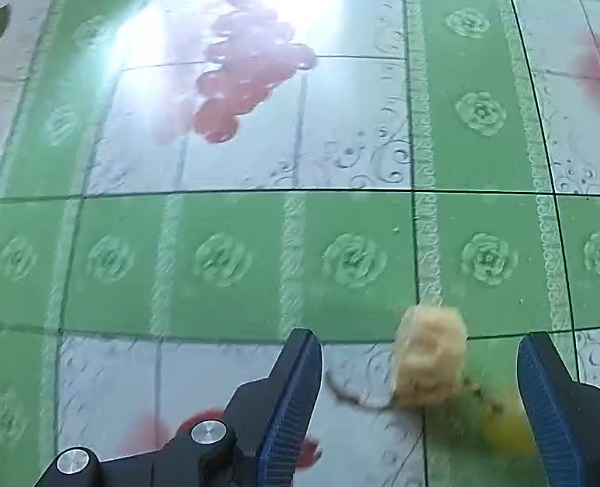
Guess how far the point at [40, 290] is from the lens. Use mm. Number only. 183
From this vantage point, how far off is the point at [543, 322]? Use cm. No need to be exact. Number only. 16
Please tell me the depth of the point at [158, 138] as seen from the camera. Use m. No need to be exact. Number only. 0.20
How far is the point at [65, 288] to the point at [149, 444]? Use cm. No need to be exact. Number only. 7
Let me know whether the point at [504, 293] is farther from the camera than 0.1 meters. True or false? true
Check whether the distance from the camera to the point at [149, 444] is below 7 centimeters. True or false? false
